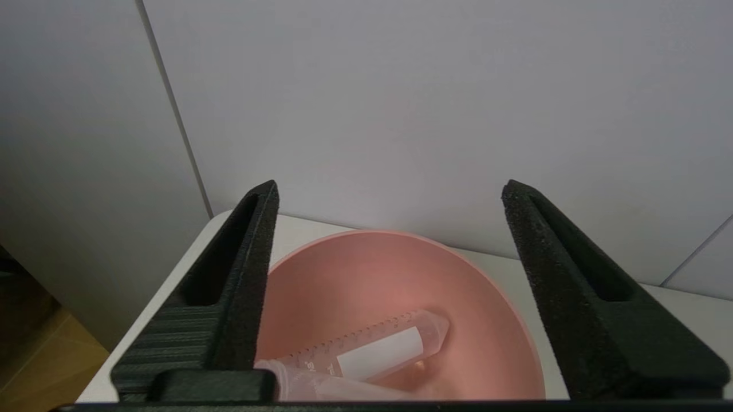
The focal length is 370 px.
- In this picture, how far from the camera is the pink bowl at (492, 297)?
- 0.202 metres
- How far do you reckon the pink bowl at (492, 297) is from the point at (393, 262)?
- 0.064 metres
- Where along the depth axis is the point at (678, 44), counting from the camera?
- 0.185 metres
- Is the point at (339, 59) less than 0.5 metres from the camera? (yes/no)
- yes
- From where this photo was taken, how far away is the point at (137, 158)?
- 0.327 metres
